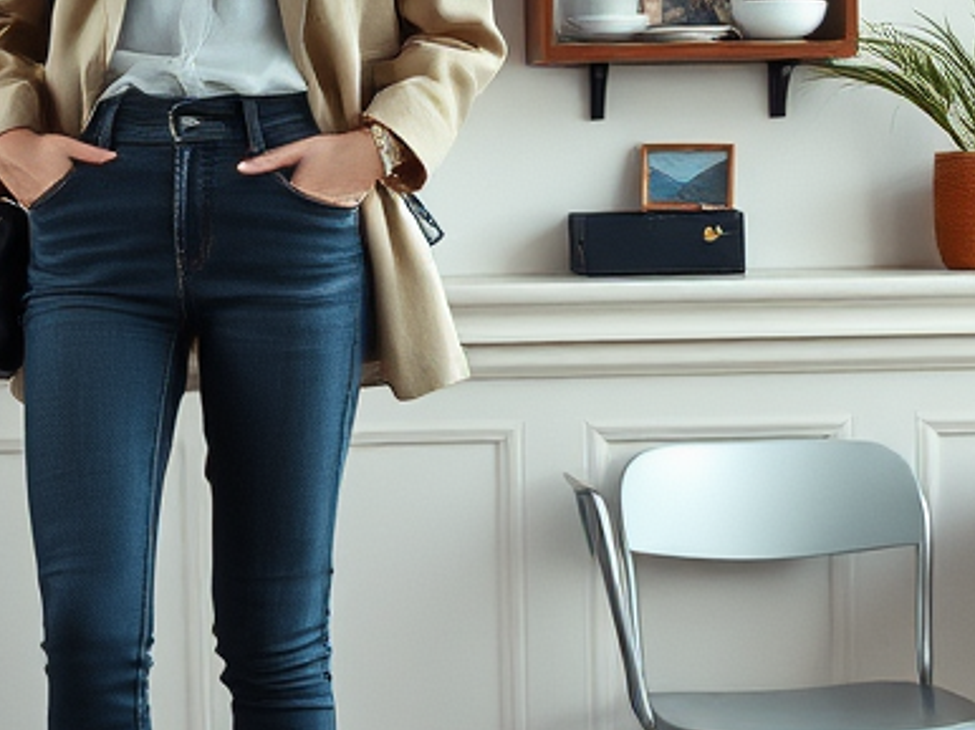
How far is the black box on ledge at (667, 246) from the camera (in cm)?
299.2
